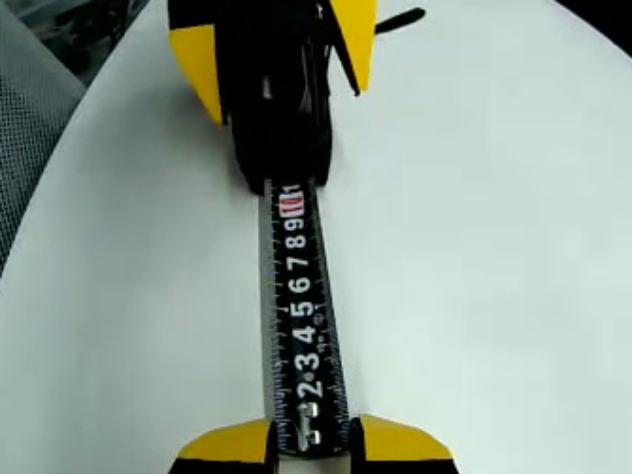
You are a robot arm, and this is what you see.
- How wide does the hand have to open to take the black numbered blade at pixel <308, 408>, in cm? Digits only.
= 2.5
